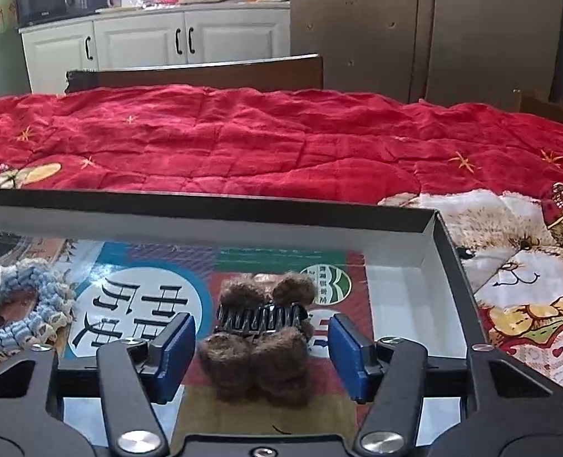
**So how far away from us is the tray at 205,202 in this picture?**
23.3 centimeters

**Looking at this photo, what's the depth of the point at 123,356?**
8.3 centimeters

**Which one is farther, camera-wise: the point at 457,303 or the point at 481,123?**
the point at 481,123

